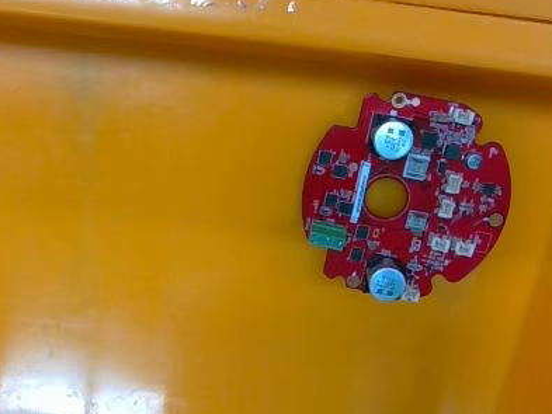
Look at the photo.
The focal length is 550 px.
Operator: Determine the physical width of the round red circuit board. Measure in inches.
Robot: ~3.6in
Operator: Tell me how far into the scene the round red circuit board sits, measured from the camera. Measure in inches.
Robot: ~9.7in
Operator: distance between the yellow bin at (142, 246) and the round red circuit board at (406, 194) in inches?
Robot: ~4.8in
